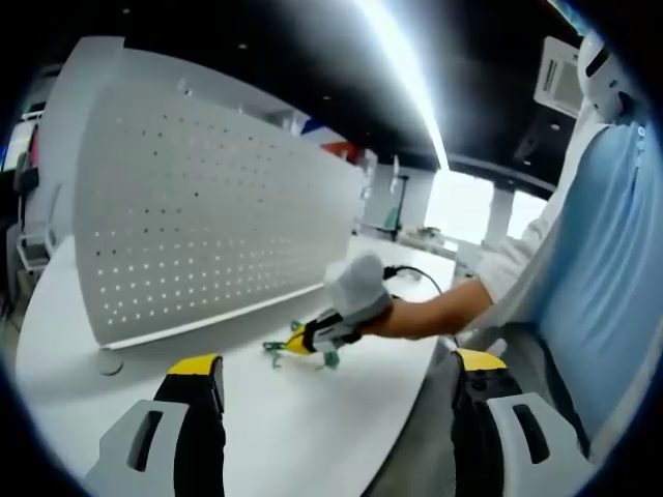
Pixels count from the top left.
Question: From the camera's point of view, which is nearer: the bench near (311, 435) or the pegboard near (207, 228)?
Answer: The bench

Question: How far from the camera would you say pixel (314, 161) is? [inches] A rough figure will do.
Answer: 18in

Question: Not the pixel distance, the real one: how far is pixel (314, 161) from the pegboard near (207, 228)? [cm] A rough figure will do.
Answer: 28cm

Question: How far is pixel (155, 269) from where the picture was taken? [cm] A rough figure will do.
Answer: 24cm

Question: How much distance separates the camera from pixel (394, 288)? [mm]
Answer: 781mm

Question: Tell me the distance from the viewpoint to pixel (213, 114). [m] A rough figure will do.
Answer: 0.24m

